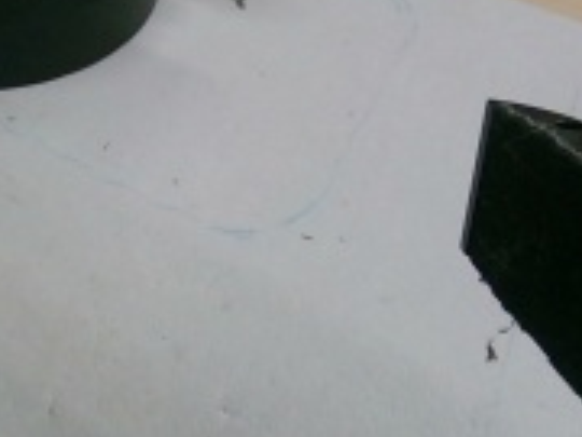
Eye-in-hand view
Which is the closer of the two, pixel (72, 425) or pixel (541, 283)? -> Pixel (541, 283)
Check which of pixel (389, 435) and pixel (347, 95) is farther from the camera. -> Pixel (347, 95)
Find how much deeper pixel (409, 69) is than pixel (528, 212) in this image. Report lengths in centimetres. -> Around 20.0 centimeters
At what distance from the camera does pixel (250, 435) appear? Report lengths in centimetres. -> Around 19.3 centimeters
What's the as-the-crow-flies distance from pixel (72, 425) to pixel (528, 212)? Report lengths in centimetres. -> Around 13.1 centimeters
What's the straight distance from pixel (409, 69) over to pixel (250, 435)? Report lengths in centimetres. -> Around 17.7 centimeters
